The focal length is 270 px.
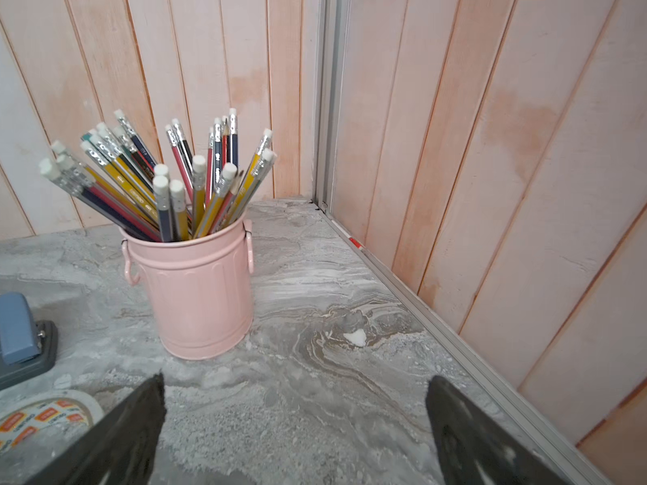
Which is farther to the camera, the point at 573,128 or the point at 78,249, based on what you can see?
the point at 78,249

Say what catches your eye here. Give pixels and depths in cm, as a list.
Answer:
- hole punch [19, 327]: 19.8 cm
- tape roll [7, 431]: 16.2 cm
- pink pencil cup [196, 302]: 19.5 cm

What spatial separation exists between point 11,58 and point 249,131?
30.0 cm

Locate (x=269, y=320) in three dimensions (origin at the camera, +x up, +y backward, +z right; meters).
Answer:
(-0.076, -0.280, -0.058)

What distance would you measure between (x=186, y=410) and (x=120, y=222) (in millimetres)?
141

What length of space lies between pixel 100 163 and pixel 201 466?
0.21 m

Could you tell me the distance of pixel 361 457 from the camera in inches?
7.60

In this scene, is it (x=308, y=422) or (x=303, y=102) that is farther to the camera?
(x=303, y=102)

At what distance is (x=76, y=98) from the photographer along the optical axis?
1.088 ft

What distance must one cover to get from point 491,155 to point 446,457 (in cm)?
25.3

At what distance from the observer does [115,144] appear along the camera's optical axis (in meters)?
0.18

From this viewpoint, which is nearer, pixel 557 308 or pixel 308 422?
pixel 308 422

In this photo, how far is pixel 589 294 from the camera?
8.58 inches

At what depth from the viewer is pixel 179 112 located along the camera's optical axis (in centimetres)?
38.7

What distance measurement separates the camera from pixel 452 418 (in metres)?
0.08

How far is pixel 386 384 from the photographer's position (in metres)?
0.24

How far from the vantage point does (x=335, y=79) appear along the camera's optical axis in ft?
1.46

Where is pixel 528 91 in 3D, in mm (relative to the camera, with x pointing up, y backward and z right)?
(114, -235, 163)
